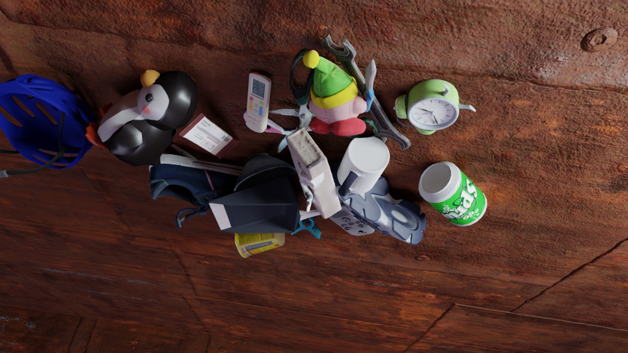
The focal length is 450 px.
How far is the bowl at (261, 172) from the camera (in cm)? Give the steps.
Opposite edges: (234, 187), (297, 174)
Physical span across the line of sight ≈ 13.2 cm
Apparent span = √((297 - 234)² + (187 - 174)²) = 64 px
Distance from the camera = focal length × physical span / apparent span = 450 × 13.2 / 64 = 92.8 cm
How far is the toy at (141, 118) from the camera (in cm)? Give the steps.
Opposite edges: (181, 71), (119, 159)
Physical span across the line of sight ≈ 18.8 cm
Apparent span = √((181 - 119)² + (159 - 71)²) = 108 px
Distance from the camera = focal length × physical span / apparent span = 450 × 18.8 / 108 = 78.3 cm
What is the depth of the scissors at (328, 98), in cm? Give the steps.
Opposite edges: (289, 74), (376, 74)
Physical span across the line of sight ≈ 14.8 cm
Apparent span = 376 - 289 = 87 px
Distance from the camera = focal length × physical span / apparent span = 450 × 14.8 / 87 = 76.6 cm
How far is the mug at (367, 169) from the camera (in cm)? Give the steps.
Opposite edges: (382, 141), (349, 192)
Physical span across the line of sight ≈ 11.4 cm
Apparent span = √((382 - 349)² + (192 - 141)²) = 61 px
Distance from the camera = focal length × physical span / apparent span = 450 × 11.4 / 61 = 84.1 cm
